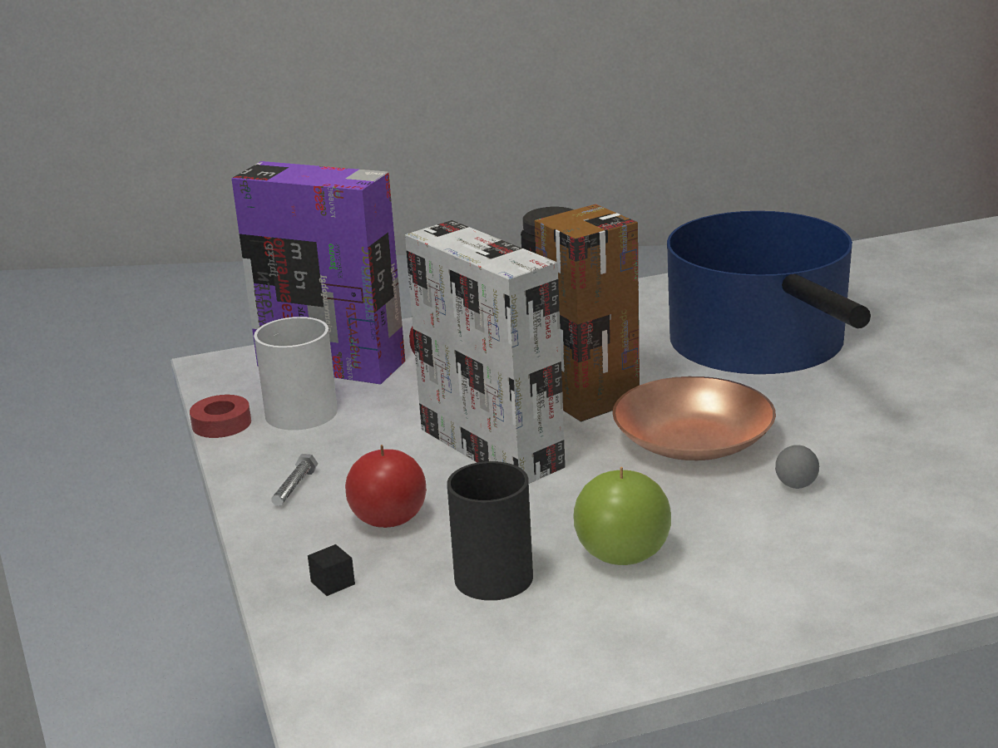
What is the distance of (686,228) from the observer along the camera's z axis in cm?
165.1

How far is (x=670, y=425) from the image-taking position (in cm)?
144.9

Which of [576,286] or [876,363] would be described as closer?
[576,286]

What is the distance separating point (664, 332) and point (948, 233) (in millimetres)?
482

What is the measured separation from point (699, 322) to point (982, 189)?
2594mm

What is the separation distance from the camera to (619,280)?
1.436 meters

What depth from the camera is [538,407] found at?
1343mm

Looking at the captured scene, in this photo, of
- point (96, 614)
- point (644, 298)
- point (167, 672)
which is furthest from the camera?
point (96, 614)

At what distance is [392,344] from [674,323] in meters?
0.313

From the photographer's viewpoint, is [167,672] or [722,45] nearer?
[167,672]

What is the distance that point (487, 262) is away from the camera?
130.7 cm

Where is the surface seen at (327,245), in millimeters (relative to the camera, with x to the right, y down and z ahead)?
(-181, -135, 1527)

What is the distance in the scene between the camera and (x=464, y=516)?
117.1 cm

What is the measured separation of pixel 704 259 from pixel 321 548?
24.89 inches

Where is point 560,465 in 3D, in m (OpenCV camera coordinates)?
(0.059, 0.087, 1.386)

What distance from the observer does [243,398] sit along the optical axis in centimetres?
152.1

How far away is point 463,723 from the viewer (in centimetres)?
106.0
